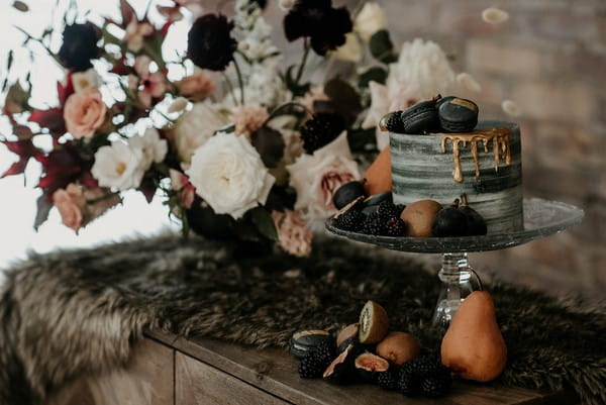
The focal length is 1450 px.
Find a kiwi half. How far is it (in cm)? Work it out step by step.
Pixel: (373, 323)
Opposite edges: (371, 343), (374, 301)
Size in pixels = √((374 − 371)² + (343 − 301)²) = 42 px
Physical size ≈ 4.6 cm
Depth = focal length × physical size / size in pixels = 1450 × 4.6 / 42 = 158.8 cm
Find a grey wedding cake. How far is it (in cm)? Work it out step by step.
Pixel: (464, 171)
Opposite edges: (391, 156), (521, 183)
Size in pixels = √((521 − 391)² + (183 − 156)²) = 133 px
Physical size ≈ 14.7 cm
Depth = focal length × physical size / size in pixels = 1450 × 14.7 / 133 = 160.3 cm
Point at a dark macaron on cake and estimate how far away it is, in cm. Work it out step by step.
Pixel: (457, 114)
Opposite edges: (437, 108), (477, 120)
Size in pixels = √((477 − 437)² + (120 − 108)²) = 42 px
Physical size ≈ 4.5 cm
Depth = focal length × physical size / size in pixels = 1450 × 4.5 / 42 = 155.4 cm
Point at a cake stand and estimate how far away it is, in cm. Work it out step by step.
Pixel: (460, 248)
Opposite edges: (332, 232), (581, 218)
Size in pixels = √((581 − 332)² + (232 − 218)²) = 249 px
Physical size ≈ 28.6 cm
Depth = focal length × physical size / size in pixels = 1450 × 28.6 / 249 = 166.5 cm
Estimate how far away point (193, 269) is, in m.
2.052
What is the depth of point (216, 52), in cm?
194.4
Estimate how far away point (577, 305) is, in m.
1.781
